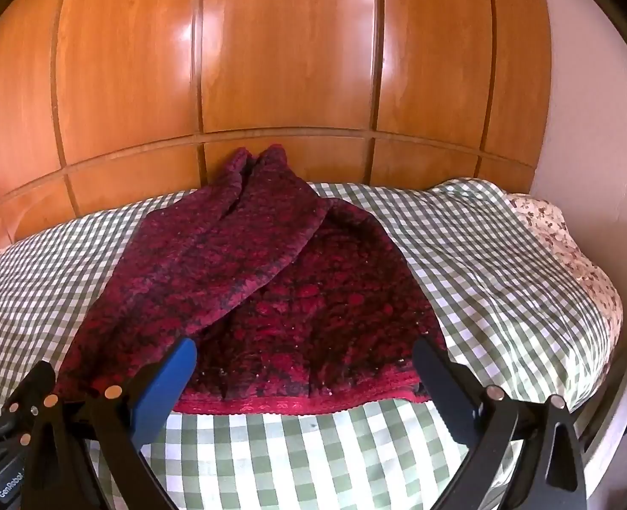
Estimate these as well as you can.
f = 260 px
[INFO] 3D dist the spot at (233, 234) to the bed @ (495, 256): 47.9cm
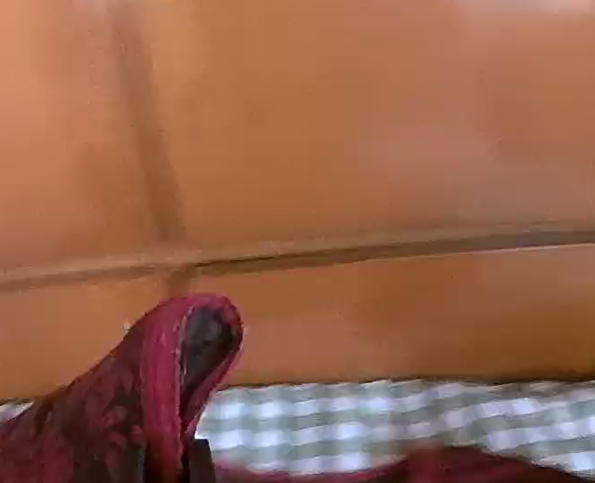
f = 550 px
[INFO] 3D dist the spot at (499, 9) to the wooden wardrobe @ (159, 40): 21.7cm
